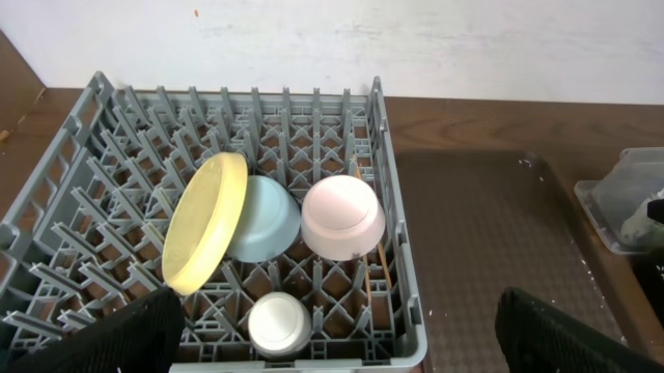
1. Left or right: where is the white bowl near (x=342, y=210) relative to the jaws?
right
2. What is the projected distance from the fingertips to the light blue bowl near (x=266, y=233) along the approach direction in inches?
10.9 in
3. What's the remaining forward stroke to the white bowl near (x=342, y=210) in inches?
11.9 in
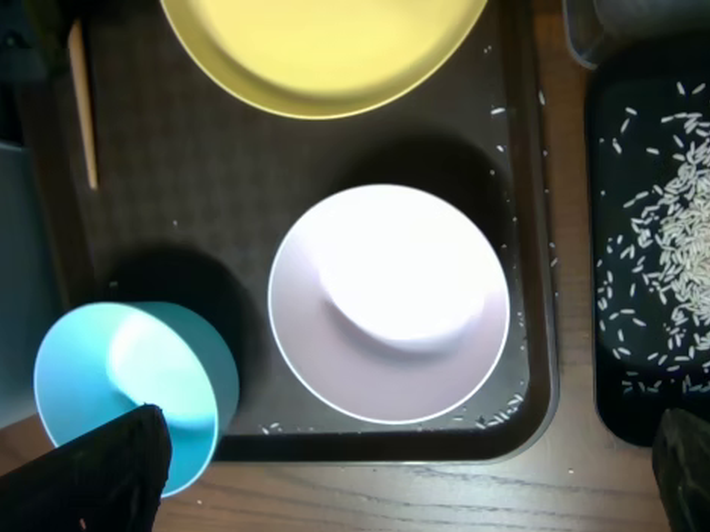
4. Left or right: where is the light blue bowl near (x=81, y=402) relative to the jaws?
left
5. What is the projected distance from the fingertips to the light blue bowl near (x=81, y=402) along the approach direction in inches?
6.8 in
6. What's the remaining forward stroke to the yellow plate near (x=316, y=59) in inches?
8.6 in
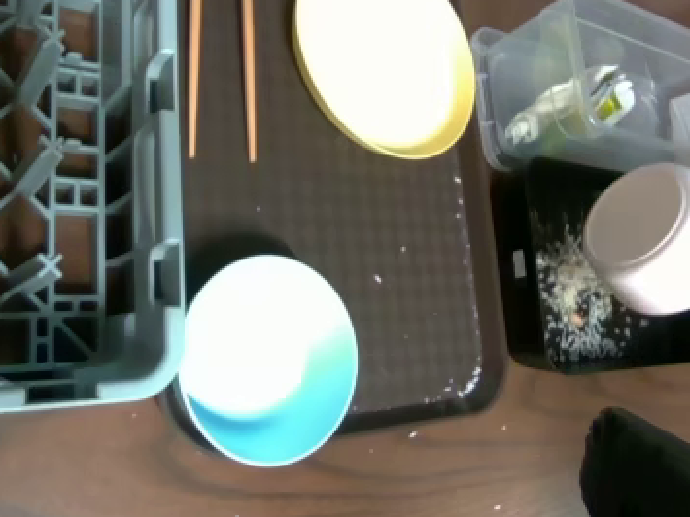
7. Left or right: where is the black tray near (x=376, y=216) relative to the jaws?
right
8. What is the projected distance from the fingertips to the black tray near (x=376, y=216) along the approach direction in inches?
14.5 in
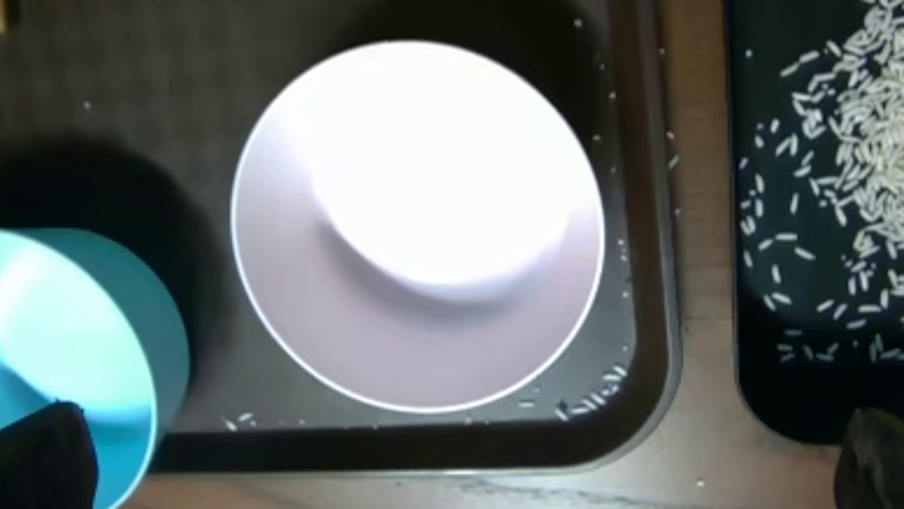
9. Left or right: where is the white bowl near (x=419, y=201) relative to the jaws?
left
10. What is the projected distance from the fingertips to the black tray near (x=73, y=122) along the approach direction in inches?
8.4 in
